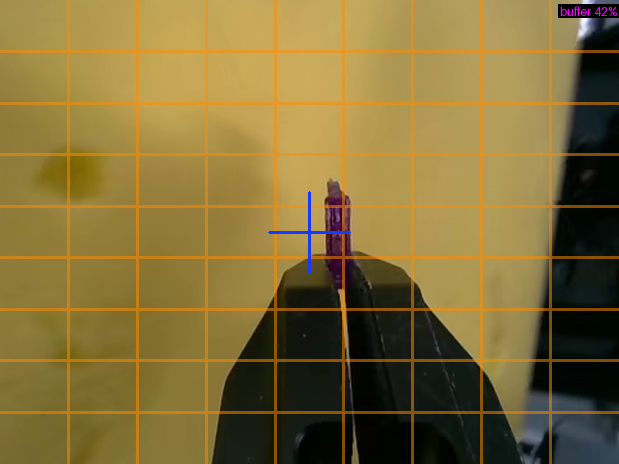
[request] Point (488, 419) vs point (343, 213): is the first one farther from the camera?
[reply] no
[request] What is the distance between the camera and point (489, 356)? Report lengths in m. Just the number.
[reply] 0.193
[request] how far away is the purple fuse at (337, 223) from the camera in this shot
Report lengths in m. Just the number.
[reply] 0.095
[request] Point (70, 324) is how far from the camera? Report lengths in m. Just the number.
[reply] 0.098
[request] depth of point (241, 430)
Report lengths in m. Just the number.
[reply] 0.061
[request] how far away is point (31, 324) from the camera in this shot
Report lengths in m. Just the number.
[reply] 0.095
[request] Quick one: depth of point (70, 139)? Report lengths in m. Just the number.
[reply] 0.102
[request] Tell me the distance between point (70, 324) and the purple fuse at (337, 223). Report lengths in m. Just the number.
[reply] 0.056
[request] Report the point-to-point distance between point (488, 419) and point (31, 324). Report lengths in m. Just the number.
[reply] 0.081
